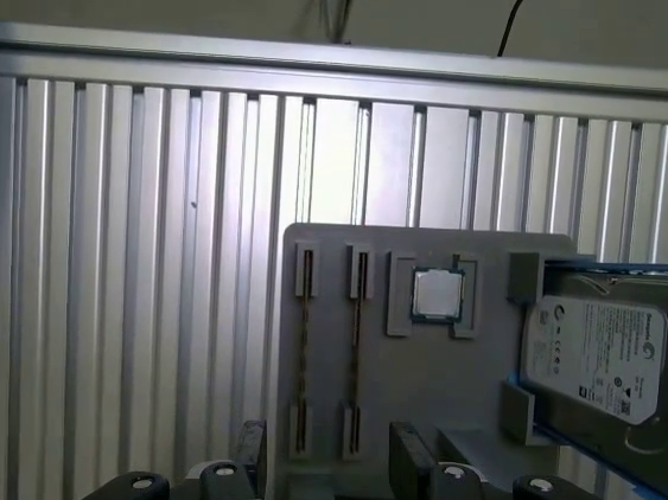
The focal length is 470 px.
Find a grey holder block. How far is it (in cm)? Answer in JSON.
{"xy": [516, 402], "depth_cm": 31.5}
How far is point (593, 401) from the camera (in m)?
0.255
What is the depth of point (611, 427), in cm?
24.3
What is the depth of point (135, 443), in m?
0.336
